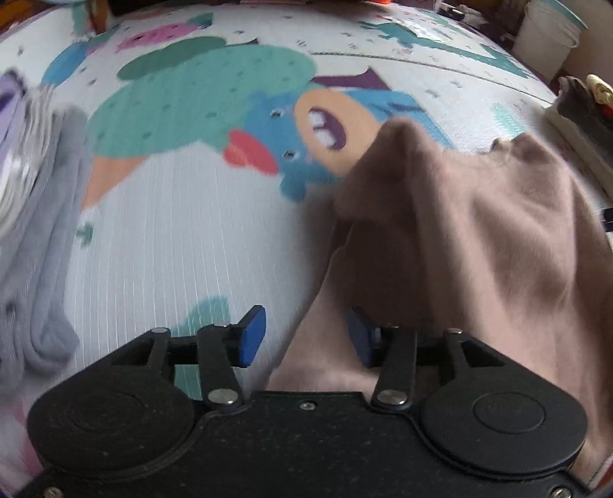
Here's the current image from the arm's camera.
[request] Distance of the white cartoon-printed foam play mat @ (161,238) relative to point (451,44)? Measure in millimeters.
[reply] 907
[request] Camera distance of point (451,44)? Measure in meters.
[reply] 0.615
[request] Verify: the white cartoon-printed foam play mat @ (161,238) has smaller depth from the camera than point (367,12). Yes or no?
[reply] Yes.
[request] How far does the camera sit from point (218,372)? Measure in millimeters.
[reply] 71
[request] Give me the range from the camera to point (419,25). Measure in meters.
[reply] 0.670
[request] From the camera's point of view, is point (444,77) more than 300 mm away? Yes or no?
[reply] Yes.
